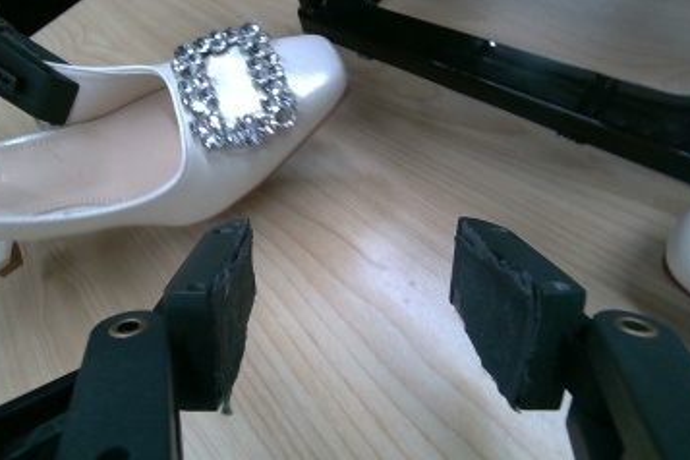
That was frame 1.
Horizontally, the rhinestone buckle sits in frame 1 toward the left.
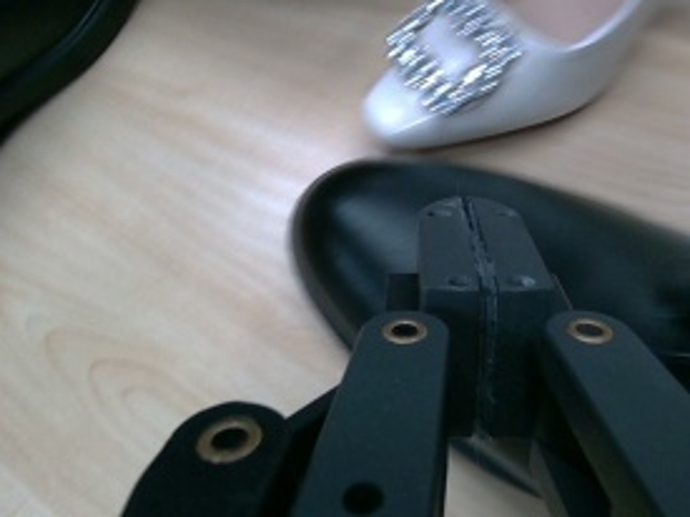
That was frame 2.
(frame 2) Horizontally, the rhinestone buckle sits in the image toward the right.
